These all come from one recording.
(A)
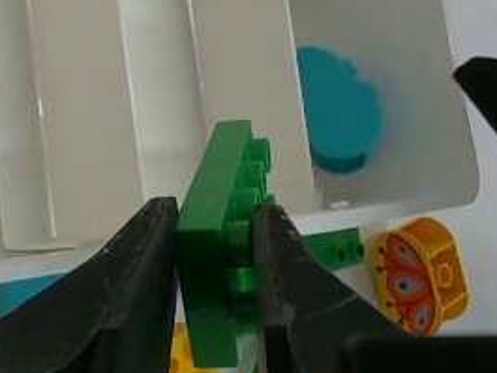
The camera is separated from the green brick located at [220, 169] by 16.3 centimetres.
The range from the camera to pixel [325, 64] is 36.3 centimetres.
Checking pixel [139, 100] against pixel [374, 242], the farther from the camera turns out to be pixel [374, 242].
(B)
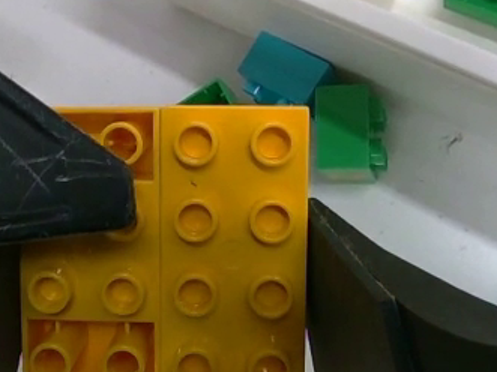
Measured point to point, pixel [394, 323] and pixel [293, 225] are 4.4 centimetres apart.
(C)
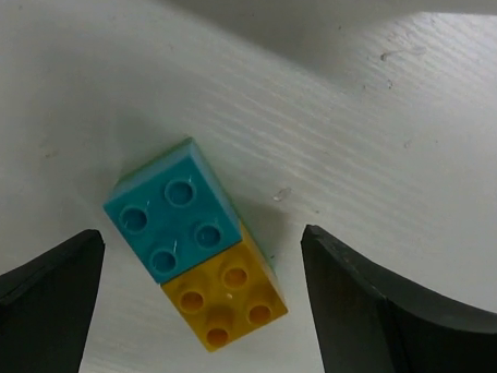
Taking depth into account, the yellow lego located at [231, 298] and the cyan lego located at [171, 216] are 3.4 centimetres apart.
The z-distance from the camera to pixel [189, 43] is 14.1 centimetres.
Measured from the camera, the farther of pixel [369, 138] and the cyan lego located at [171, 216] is pixel [369, 138].
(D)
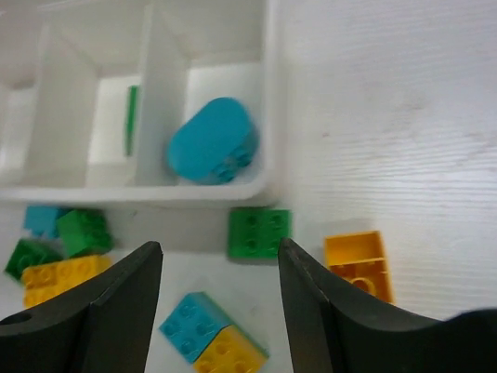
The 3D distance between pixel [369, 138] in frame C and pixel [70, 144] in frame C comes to 10.8 centimetres.
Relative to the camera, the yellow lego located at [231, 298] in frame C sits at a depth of 14.1 centimetres.
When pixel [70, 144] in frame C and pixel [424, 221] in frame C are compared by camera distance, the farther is pixel [424, 221] in frame C.
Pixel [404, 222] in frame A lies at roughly 45.3 centimetres from the camera.
